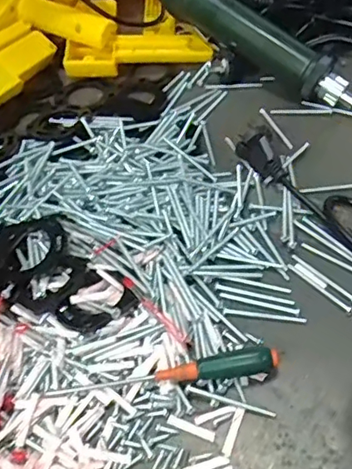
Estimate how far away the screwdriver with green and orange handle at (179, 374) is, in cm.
32.1
